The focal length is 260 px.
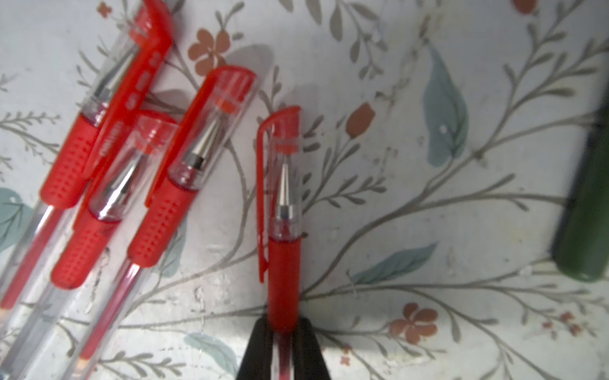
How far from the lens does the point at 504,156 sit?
0.083 m

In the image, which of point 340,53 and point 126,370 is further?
point 126,370

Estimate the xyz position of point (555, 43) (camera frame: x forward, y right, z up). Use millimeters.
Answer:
(75, 67, 37)

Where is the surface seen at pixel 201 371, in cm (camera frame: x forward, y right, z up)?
(10.2, -4.1, -6.6)

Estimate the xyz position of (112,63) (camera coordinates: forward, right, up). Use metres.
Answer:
(0.071, -0.055, 0.034)

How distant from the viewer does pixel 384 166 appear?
0.083m

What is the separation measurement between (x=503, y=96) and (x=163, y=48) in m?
0.096

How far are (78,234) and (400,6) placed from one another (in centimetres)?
11.5

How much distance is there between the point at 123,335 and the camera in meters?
0.098

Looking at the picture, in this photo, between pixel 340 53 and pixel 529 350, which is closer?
pixel 340 53

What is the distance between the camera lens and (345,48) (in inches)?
2.96

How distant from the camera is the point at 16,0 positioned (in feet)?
0.234

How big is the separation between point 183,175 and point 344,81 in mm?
54

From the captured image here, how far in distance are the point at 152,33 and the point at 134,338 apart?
0.330 ft

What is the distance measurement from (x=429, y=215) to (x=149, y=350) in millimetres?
112

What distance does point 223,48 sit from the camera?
7.5cm

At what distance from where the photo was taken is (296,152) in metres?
0.080

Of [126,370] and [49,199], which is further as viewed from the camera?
[126,370]

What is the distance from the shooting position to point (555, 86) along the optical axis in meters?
0.078

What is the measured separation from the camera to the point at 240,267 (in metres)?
0.091
